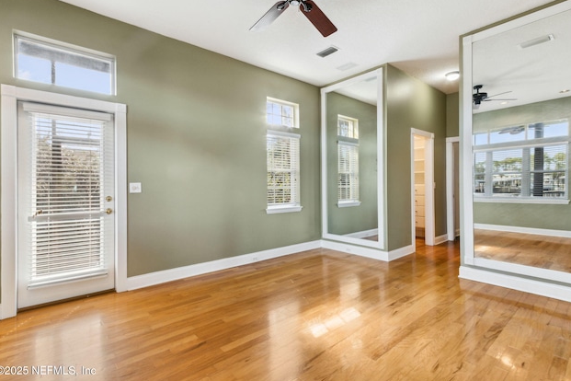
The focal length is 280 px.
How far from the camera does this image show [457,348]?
205 cm

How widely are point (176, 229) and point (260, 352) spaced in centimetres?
217

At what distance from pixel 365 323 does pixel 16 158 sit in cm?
364

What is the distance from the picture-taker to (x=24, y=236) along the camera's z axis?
2.77 metres

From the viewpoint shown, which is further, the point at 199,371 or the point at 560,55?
the point at 560,55

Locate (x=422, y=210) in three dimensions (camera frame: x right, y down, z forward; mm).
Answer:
(3020, 435, 6028)

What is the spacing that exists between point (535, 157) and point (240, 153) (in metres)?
3.83

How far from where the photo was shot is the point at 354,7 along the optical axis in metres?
3.00

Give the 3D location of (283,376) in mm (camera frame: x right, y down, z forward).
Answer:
(-11, 1198, 1767)

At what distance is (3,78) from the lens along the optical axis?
2.64 m

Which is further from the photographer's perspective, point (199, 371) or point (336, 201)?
point (336, 201)

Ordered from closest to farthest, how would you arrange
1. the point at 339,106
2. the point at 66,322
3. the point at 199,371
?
the point at 199,371 < the point at 66,322 < the point at 339,106

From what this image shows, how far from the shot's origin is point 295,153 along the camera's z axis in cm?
511

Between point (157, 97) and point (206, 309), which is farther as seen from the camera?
point (157, 97)

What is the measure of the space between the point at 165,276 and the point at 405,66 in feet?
16.0

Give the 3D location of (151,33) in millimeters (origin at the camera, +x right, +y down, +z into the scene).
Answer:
(-1687, -1972, 3495)

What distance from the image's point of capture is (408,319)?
8.25 feet

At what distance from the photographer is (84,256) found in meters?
3.09

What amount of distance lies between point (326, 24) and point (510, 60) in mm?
2431

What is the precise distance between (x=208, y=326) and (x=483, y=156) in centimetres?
378

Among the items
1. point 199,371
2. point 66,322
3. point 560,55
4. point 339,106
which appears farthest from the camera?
point 339,106

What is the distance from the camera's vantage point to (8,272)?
2645 mm

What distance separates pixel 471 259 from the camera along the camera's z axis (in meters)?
3.54
